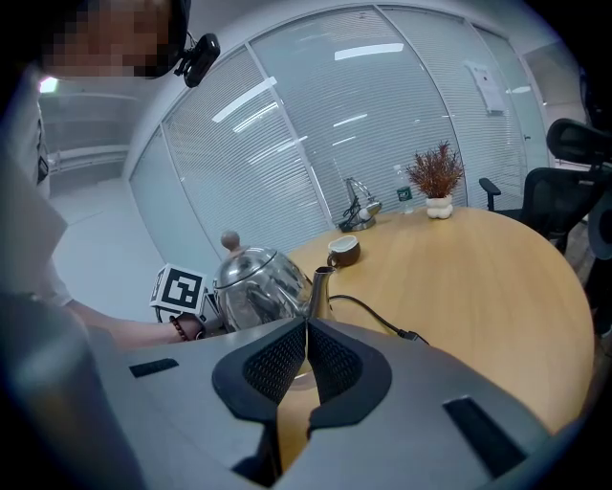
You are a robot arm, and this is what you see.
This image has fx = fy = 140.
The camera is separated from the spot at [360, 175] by 80.4 cm.
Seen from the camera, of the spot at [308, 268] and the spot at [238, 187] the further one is the spot at [238, 187].
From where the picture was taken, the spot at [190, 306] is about 16.7 cm away.
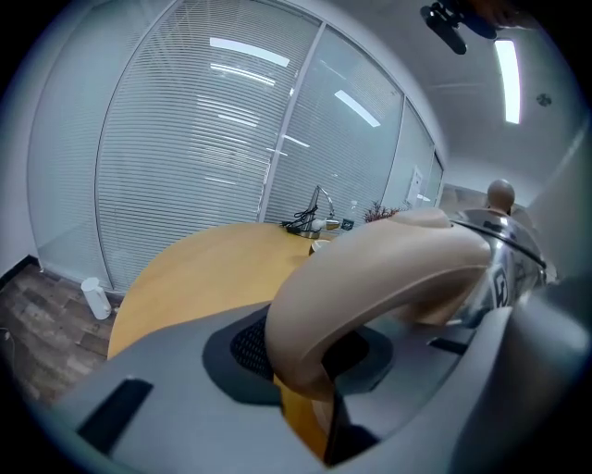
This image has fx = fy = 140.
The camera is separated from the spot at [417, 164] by 131.7 cm.
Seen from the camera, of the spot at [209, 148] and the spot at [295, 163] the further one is the spot at [295, 163].
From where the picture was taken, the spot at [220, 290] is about 20.5 cm away.
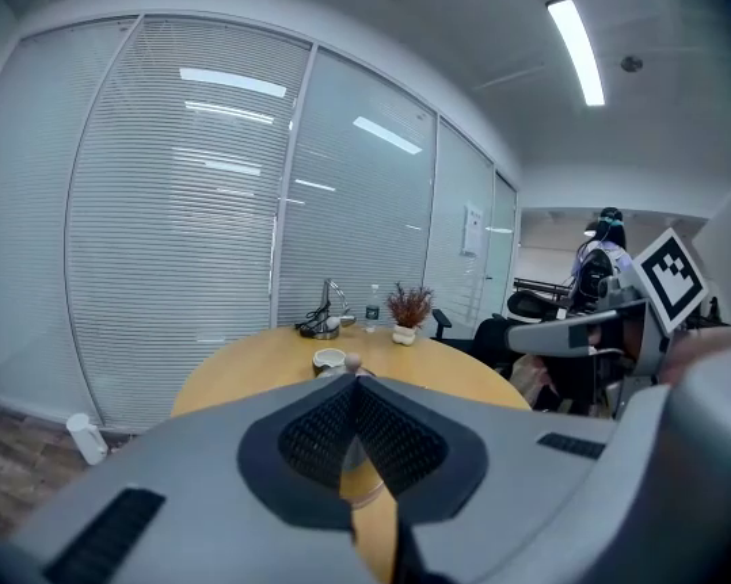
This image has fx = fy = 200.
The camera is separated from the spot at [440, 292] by 168.9 cm.
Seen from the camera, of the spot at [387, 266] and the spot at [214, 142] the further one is the spot at [387, 266].
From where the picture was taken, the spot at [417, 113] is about 120.8 cm away.
